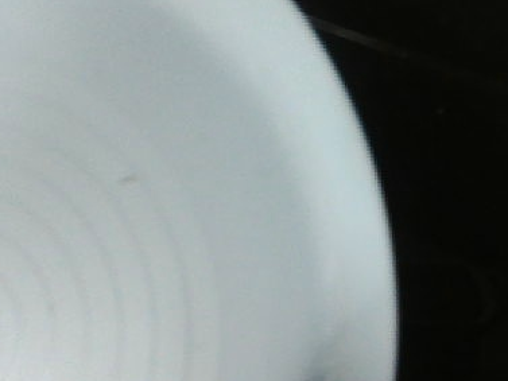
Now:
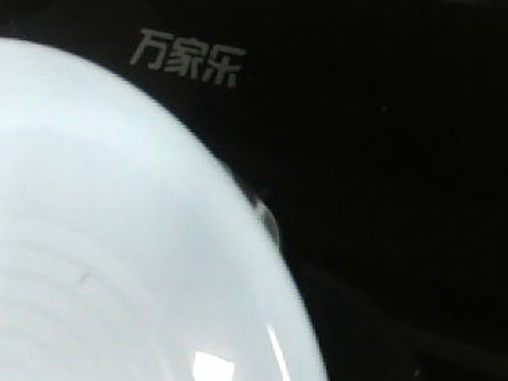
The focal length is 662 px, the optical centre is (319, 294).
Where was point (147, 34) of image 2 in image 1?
out of view
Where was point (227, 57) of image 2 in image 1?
out of view
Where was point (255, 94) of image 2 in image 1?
out of view
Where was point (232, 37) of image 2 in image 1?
out of view
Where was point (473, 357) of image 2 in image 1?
out of view
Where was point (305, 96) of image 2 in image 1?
out of view
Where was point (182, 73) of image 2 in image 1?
out of view
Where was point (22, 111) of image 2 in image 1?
out of view
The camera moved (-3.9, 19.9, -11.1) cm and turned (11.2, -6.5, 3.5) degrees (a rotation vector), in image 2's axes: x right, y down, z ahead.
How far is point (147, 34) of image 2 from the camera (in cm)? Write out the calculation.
Same point in image 1: out of view, so can't triangulate
Depth by eye ~ 25.4 cm
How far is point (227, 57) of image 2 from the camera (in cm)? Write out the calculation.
Same point in image 1: out of view, so can't triangulate
Depth by eye ~ 24.3 cm
